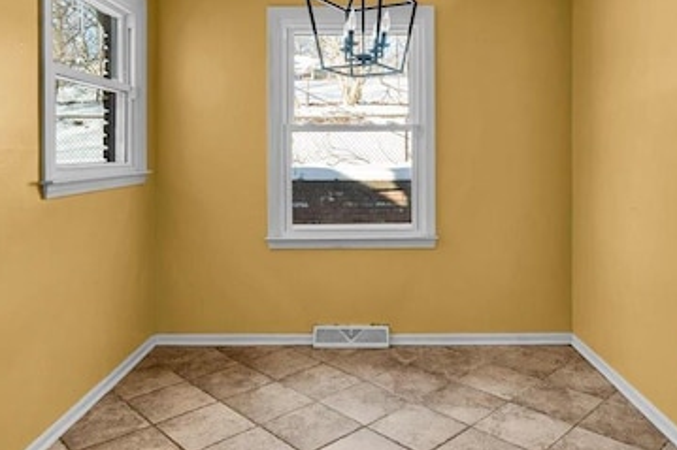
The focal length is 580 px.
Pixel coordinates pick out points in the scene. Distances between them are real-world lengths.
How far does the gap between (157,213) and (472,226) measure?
6.94ft

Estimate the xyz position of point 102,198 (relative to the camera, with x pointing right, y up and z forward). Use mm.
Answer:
(-1258, 156, 3167)

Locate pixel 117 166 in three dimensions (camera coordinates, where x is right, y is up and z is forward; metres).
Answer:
(-1.27, 0.35, 3.39)

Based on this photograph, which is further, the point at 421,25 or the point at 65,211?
the point at 421,25

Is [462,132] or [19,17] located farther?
[462,132]

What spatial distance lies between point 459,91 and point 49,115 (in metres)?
2.41

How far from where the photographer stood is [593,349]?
11.7 feet

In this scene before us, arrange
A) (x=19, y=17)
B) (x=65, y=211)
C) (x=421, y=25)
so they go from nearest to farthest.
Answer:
(x=19, y=17) → (x=65, y=211) → (x=421, y=25)

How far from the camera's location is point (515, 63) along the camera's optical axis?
12.1ft

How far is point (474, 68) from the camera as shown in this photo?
3697 mm

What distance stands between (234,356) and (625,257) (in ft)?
7.89

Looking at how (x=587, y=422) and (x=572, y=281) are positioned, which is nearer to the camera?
(x=587, y=422)

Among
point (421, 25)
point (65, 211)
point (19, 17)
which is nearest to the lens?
point (19, 17)

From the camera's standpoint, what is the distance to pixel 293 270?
3940mm

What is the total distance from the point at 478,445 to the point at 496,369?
914mm

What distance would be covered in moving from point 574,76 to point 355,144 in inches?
60.1

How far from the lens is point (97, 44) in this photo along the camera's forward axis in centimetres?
325

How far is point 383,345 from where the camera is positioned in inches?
153

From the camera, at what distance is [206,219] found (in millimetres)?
3928

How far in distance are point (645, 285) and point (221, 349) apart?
2588 mm

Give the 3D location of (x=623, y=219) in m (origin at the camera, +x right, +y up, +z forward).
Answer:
(1.55, 0.04, 3.07)

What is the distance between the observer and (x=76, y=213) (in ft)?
9.51

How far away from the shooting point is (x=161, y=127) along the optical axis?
3.86 m
